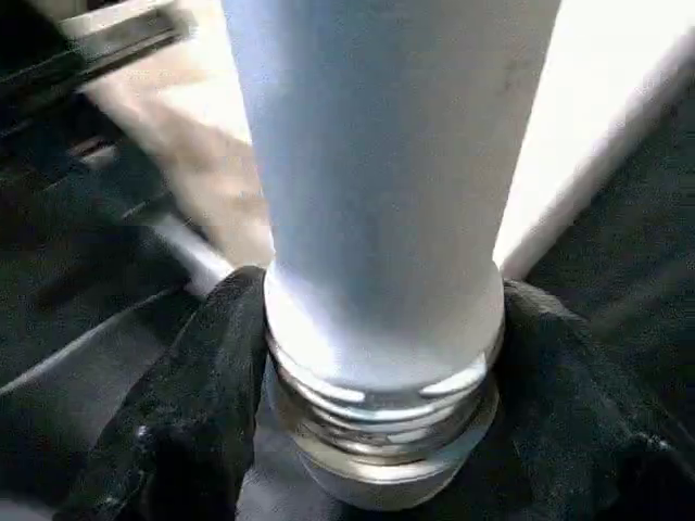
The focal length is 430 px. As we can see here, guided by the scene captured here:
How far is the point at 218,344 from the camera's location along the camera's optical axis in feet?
0.231

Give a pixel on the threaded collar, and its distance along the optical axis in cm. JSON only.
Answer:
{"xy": [380, 417], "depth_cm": 7.7}

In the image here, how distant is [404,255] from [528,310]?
36 millimetres

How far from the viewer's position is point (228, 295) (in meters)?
0.084

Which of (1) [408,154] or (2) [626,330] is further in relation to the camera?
(2) [626,330]

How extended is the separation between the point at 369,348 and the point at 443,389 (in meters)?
0.016

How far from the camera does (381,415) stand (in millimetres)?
77

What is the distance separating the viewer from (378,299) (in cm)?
6.6

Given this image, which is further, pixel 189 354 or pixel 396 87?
pixel 189 354

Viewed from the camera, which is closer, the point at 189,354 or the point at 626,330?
the point at 189,354

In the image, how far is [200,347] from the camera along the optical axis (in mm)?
70

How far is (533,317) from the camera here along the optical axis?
81 millimetres

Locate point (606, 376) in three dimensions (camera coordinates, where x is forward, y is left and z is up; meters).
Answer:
(0.066, -0.041, -0.018)

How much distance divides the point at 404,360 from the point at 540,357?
0.084ft

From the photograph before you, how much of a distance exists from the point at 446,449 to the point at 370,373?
0.032m

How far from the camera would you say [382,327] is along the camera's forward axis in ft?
0.230

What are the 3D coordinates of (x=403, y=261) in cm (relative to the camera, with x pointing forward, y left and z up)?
(6.1, -0.8, 0.0)

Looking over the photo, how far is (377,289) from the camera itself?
0.213ft
